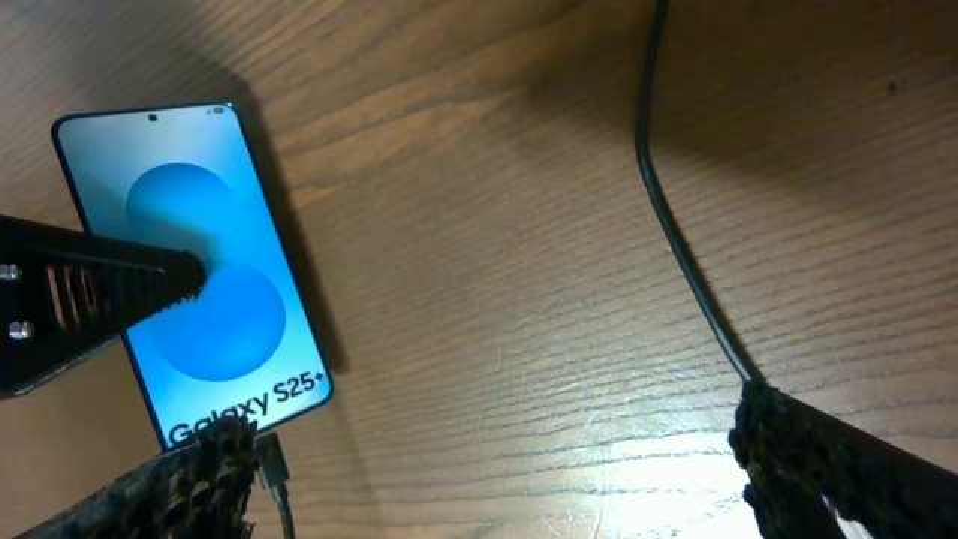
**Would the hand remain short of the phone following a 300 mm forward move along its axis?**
No

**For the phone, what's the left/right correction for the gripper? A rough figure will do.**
I'd say 144 mm to the left.

